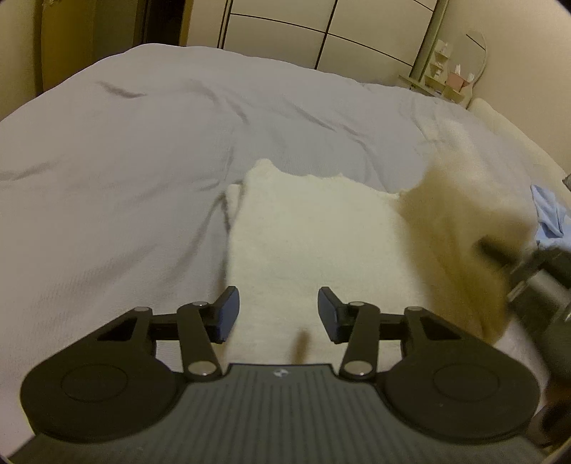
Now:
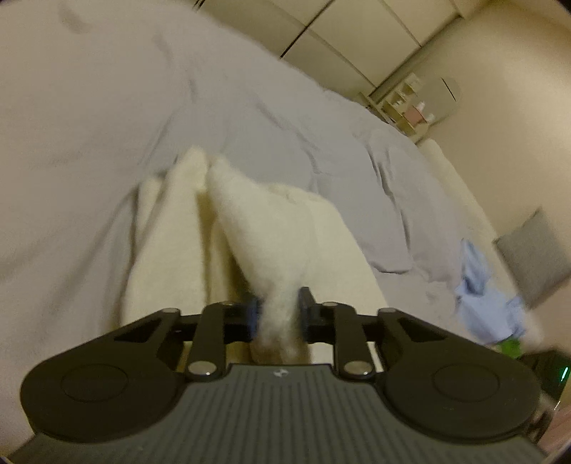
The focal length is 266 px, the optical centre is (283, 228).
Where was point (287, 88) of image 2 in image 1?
[325, 94]
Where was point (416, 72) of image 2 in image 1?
[441, 38]
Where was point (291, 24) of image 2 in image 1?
[311, 35]
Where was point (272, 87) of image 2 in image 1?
[311, 97]
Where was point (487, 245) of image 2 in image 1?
[559, 186]
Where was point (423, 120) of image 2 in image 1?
[465, 83]
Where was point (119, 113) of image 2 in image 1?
[191, 150]
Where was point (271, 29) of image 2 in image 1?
[295, 45]
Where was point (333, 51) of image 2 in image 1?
[359, 46]
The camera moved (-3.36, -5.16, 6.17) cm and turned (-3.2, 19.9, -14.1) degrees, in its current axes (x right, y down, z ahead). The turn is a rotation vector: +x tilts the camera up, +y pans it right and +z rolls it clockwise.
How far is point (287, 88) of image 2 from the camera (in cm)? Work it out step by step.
In image 1: (325, 94)
Lens distortion: too large to triangulate
Estimated depth ≈ 69.8 cm
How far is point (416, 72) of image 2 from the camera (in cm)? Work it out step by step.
In image 1: (441, 38)
Lens distortion: too large to triangulate
Estimated depth ≈ 187.5 cm
